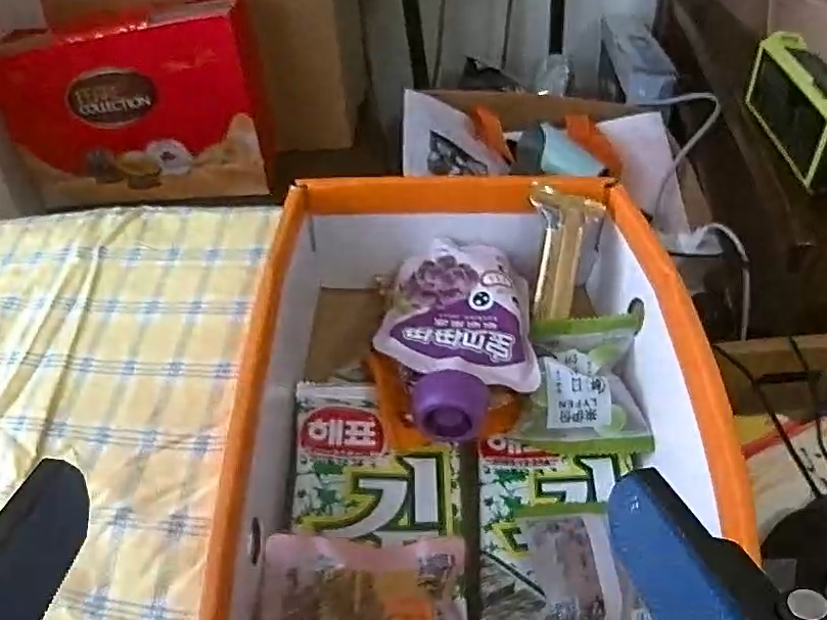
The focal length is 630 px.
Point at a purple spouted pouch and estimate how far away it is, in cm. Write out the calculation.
Pixel: (458, 313)
Edges: (389, 298), (528, 324)
Span in the image = √((528 − 389)² + (324 − 298)²) = 141 px
Physical span ≈ 6.8 cm
Distance = focal length × physical span / span in the image = 630 × 6.8 / 141 = 30.4 cm
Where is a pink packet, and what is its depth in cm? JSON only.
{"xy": [339, 608], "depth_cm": 21.1}
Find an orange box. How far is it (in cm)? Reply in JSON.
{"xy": [351, 230], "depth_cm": 33.6}
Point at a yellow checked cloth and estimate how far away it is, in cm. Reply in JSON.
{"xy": [84, 340], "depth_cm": 36.2}
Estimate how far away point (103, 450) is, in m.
0.304
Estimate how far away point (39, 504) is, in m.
0.082
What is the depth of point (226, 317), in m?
0.365
